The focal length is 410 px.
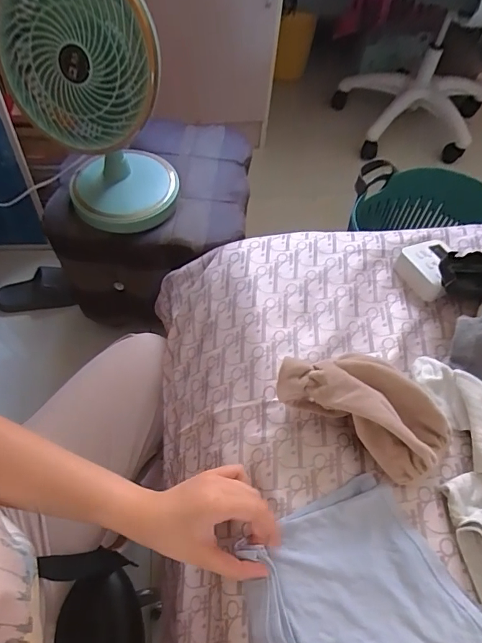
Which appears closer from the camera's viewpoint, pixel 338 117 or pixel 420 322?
pixel 420 322

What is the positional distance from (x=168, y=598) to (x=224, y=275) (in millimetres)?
441

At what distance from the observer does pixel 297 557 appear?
345 mm

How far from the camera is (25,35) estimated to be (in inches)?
25.62

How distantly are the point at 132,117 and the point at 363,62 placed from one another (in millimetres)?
1583

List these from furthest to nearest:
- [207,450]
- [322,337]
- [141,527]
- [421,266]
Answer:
1. [421,266]
2. [322,337]
3. [207,450]
4. [141,527]

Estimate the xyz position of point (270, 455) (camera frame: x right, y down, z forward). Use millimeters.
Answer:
(30, 142, 411)

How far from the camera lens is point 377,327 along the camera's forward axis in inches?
20.46

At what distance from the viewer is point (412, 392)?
405 millimetres

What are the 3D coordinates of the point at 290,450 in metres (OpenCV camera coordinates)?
(0.050, 0.137, 0.411)

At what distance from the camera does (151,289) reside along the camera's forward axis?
0.902 metres

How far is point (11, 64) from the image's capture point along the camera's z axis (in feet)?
2.145

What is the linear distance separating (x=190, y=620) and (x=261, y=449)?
0.195 metres

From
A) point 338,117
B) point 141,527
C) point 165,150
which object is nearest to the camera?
point 141,527

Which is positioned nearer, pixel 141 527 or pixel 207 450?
pixel 141 527

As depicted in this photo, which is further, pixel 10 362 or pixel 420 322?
pixel 10 362

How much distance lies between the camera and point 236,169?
0.978 m

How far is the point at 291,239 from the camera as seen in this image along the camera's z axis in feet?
1.978

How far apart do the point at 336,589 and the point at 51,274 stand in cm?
103.3

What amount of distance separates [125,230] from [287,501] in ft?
2.088

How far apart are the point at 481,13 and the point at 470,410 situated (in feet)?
3.978

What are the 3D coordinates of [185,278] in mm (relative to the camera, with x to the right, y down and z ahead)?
(-85, -55, 626)

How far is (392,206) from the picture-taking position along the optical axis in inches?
42.92
